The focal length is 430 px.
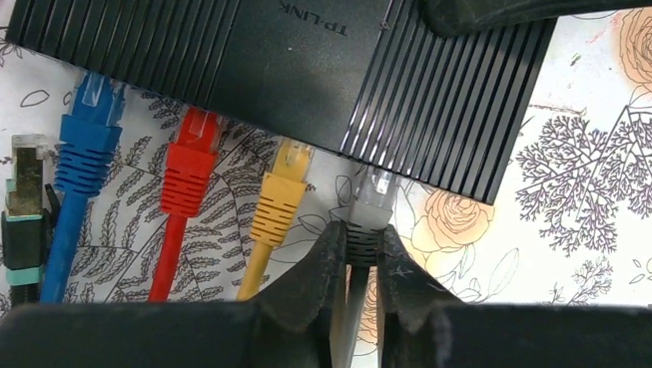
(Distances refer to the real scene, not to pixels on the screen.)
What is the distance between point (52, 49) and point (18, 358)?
10.7 centimetres

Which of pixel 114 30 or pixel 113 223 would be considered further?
pixel 113 223

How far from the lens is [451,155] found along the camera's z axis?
12.7 cm

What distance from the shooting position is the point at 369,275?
5.94 inches

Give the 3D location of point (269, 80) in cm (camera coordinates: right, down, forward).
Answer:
(-1.5, -2.9, 11.9)

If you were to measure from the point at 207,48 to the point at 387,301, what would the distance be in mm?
82

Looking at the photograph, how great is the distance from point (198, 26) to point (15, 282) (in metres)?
0.093

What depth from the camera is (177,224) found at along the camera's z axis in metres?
0.135

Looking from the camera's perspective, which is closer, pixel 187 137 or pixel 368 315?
pixel 187 137

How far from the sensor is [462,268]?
15.9 cm

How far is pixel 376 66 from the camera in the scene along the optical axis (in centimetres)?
12.2

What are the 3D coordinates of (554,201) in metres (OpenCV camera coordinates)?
(0.089, 0.007, 0.159)

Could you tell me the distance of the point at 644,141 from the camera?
160 millimetres

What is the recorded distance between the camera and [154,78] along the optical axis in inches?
4.72

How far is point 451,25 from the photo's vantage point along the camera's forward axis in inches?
4.49

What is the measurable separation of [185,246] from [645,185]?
0.585 feet

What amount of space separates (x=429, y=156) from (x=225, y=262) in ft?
0.256

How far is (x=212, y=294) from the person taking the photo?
15.2 centimetres

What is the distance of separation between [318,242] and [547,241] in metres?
0.097

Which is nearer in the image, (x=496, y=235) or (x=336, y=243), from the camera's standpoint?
(x=336, y=243)

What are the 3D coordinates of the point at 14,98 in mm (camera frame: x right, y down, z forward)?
(-95, -26, 140)
